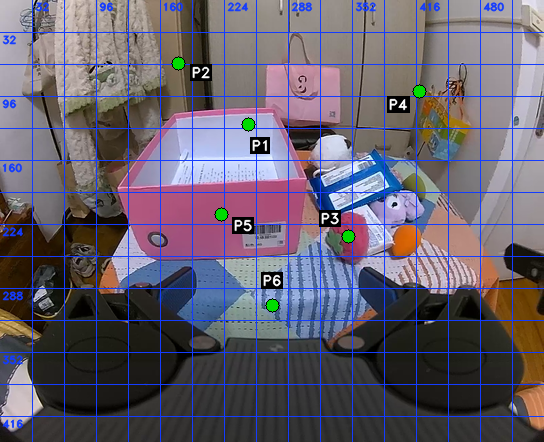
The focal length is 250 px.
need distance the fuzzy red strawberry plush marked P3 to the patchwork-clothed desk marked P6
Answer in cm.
11.8 centimeters

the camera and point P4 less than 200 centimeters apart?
Yes

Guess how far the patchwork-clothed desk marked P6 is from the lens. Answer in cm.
26.1 centimeters

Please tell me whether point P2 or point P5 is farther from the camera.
Point P2

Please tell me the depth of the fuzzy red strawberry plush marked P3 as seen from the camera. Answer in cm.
28.7 centimeters

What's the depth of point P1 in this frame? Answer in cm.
48.7 centimeters

